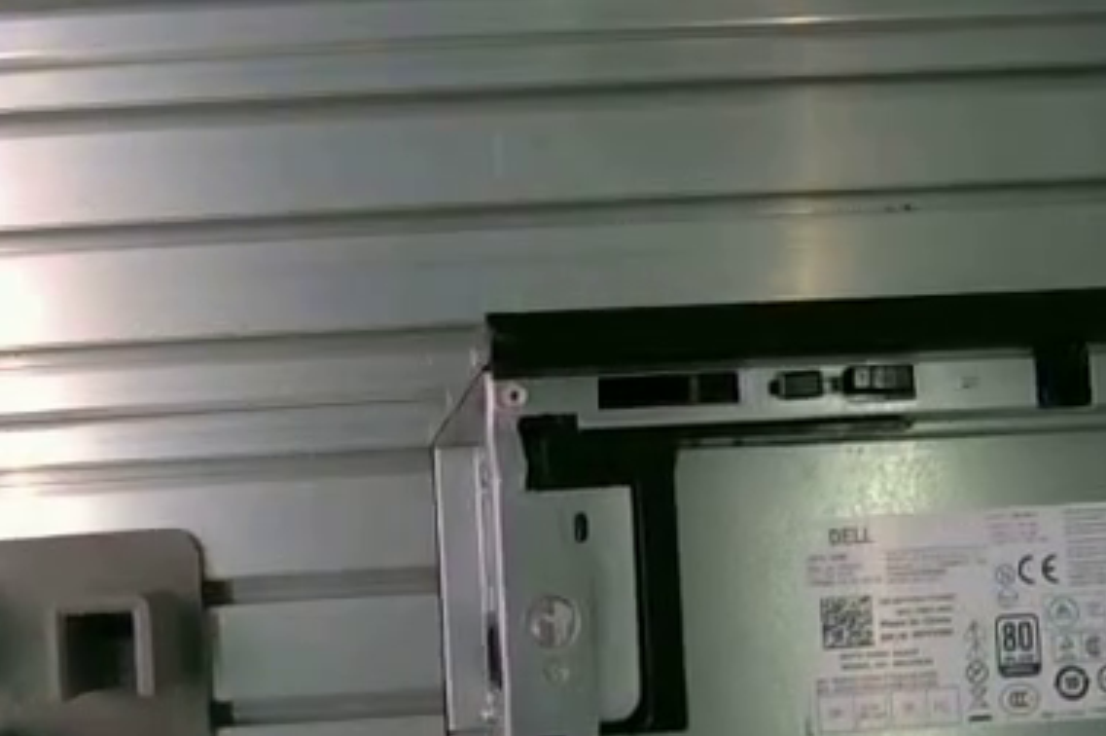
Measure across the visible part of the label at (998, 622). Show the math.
Actual size ≈ 4.1 cm
Endpoints: (991, 512), (1005, 722)
Size in the image = √((1005 − 991)² + (722 − 512)²) = 210 px
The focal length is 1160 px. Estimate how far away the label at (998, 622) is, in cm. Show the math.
Depth = focal length × actual size ÷ size in the image = 1160 × 4.1 ÷ 210 = 22.6 cm
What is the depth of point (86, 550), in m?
0.371
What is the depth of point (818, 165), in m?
0.385
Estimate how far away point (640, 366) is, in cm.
21.5
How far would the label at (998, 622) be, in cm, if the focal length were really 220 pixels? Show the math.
Depth = focal length × actual size ÷ size in the image = 220 × 4.1 ÷ 210 = 4.3 cm
